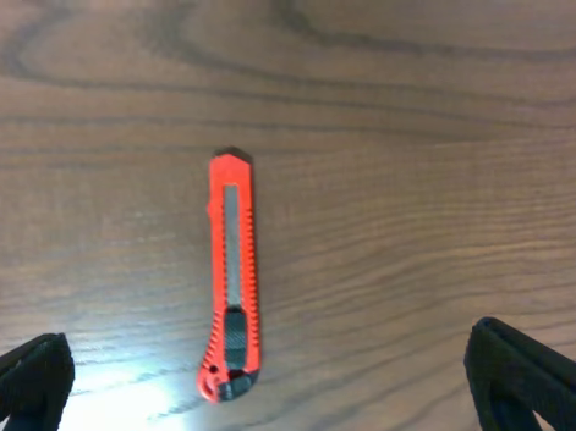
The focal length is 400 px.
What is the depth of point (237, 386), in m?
0.241
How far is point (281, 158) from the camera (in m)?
0.248
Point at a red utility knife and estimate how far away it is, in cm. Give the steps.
Position in the image: (228, 374)
Edge pixels: (227, 399), (241, 152)
Apparent span = √((241 − 227)² + (399 − 152)²) = 247 px
Real span ≈ 15.2 cm
Depth = focal length × real span ÷ apparent span = 400 × 15.2 ÷ 247 = 24.6 cm
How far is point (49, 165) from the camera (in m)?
0.242
